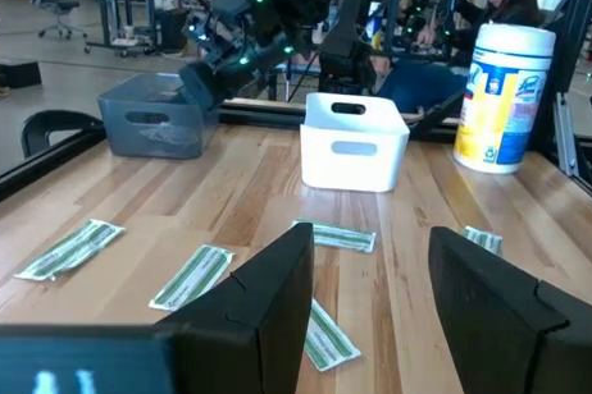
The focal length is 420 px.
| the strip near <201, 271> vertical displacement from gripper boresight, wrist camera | 15.1 cm down. |
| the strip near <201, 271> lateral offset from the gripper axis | 13.6 cm to the left. |
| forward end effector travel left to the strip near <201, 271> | 22.0 cm. |
